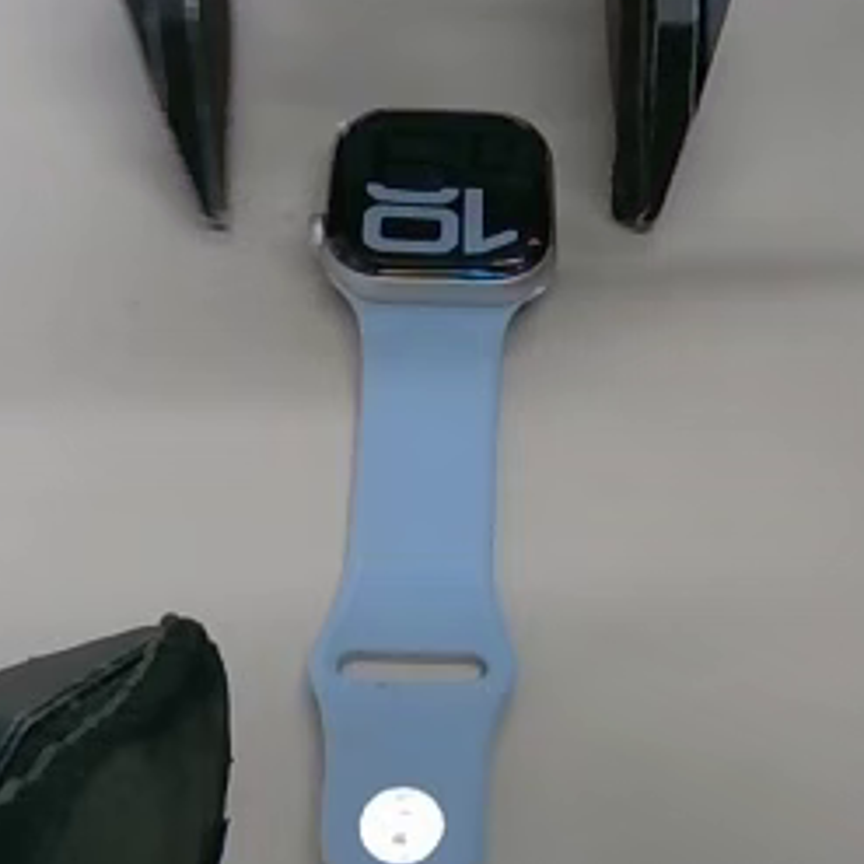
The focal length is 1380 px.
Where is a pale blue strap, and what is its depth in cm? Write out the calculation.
Pixel: (421, 599)
Endpoints: (338, 604), (498, 606)
Size in the image = √((498 - 338)² + (606 - 604)²) = 160 px
Physical size ≈ 2.1 cm
Distance = focal length × physical size / size in the image = 1380 × 2.1 / 160 = 18.1 cm
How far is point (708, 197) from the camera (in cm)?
22.6
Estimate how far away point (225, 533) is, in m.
0.189
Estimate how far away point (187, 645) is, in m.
0.093
